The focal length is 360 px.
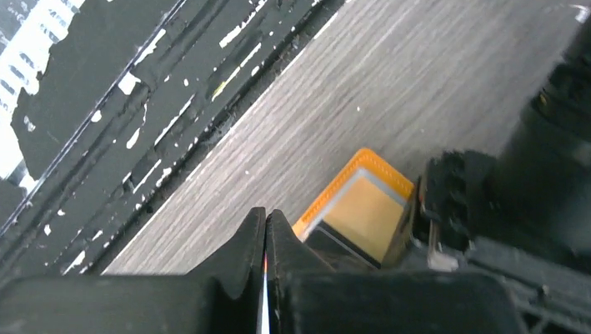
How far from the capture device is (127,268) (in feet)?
0.770

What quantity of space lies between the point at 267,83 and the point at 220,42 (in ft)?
0.118

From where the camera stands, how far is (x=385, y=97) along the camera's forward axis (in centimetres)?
21.2

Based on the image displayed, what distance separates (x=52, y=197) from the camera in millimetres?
225

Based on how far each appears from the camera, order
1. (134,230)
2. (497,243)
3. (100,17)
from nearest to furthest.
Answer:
(497,243), (100,17), (134,230)

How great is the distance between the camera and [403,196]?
218mm

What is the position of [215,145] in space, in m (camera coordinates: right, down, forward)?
(-0.049, -0.013, 0.219)

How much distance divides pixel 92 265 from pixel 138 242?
38mm

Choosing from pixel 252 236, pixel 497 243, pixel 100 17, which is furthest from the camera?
pixel 100 17

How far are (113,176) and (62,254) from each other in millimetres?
68

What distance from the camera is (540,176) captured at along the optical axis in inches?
5.16

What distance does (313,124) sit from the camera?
0.215 meters

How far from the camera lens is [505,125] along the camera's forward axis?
0.213m

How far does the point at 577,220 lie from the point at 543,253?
0.050ft

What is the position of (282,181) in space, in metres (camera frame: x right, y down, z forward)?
(-0.008, 0.009, 0.220)

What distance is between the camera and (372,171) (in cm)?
21.7

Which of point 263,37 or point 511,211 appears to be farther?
point 263,37

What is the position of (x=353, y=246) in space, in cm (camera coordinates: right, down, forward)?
(3.5, 4.8, 22.2)

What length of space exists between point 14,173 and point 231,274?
0.221 metres

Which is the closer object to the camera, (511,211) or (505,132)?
(511,211)

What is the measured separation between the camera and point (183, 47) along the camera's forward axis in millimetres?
209

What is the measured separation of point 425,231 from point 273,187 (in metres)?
0.097
